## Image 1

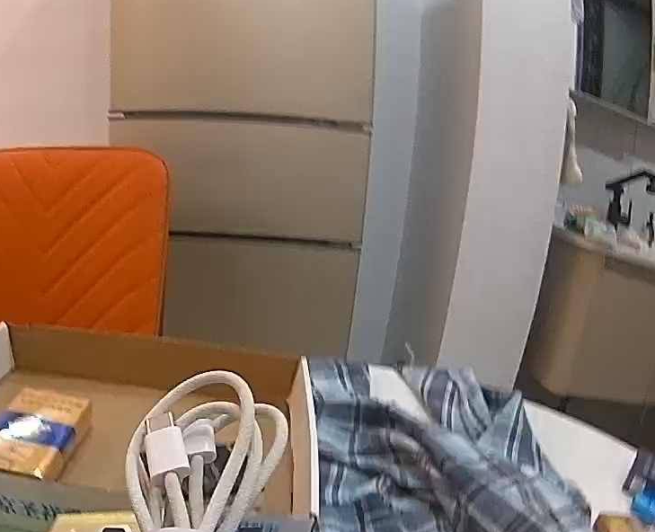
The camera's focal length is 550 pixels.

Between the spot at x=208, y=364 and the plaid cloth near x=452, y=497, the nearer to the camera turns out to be the plaid cloth near x=452, y=497.
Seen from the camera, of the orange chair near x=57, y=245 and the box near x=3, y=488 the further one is the orange chair.
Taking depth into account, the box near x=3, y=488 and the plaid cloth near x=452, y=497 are 24.9 centimeters apart.
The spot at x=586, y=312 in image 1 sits 131.3 centimeters from the camera.
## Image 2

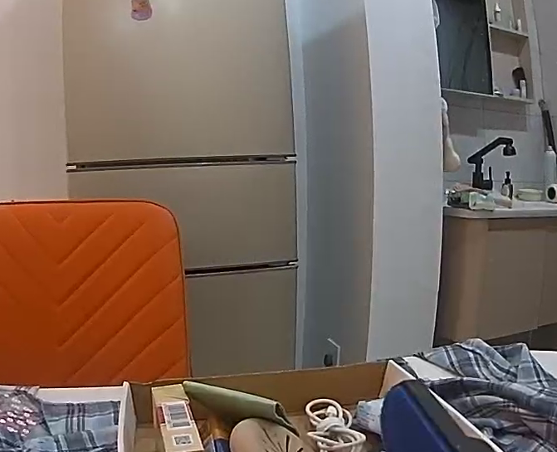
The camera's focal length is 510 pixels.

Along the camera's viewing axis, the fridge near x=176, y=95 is 106.5 centimeters out.
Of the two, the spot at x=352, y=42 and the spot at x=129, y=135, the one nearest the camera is the spot at x=129, y=135.
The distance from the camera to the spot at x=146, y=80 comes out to 104.0 centimeters.
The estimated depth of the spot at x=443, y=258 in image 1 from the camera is 134.8 centimeters.
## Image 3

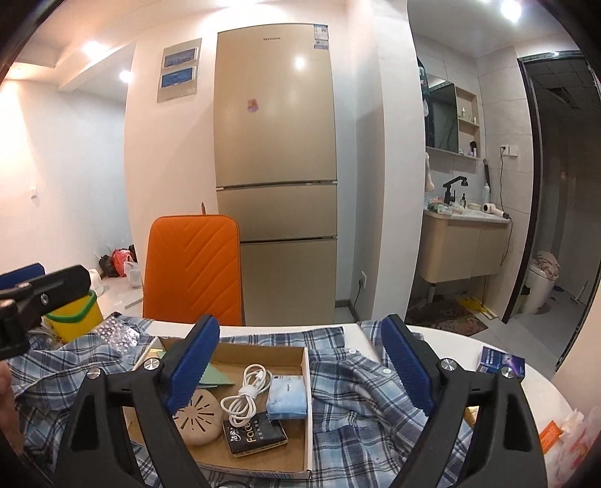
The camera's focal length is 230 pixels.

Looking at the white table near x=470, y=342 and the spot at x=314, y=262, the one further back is the spot at x=314, y=262.
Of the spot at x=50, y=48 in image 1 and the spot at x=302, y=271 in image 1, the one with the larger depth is the spot at x=50, y=48 in image 1.
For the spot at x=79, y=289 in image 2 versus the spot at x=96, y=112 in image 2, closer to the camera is the spot at x=79, y=289 in image 2.
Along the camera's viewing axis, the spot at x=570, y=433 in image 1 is 46.1 centimeters out.
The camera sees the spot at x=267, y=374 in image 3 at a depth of 29.5 centimeters.
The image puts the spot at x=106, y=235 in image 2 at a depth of 67.1 centimeters.
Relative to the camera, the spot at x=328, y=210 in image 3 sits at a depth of 96.9 centimeters.
